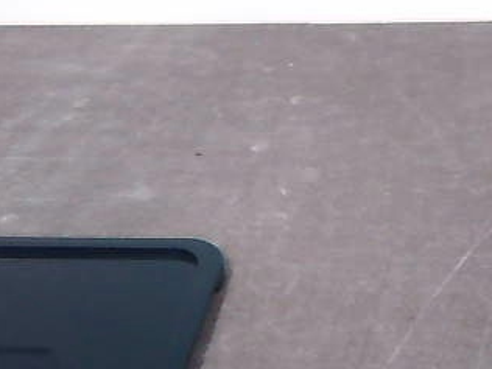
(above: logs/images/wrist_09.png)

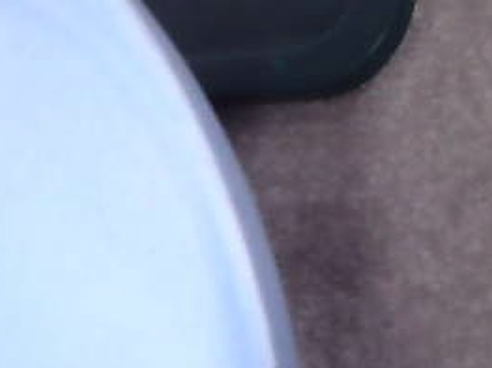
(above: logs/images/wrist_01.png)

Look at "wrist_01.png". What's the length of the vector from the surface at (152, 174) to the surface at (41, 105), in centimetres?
3.0 cm.
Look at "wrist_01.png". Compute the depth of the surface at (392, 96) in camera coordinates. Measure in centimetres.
20.0 cm.
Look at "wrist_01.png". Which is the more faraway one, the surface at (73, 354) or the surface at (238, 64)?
The surface at (238, 64).
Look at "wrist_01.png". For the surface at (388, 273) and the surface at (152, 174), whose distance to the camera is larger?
The surface at (388, 273).
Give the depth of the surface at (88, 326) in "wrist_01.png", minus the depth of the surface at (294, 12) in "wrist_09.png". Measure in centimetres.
-56.5 cm.
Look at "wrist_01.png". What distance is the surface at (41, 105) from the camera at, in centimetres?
15.3 cm.
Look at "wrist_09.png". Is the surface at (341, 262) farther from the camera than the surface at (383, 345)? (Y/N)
Y.
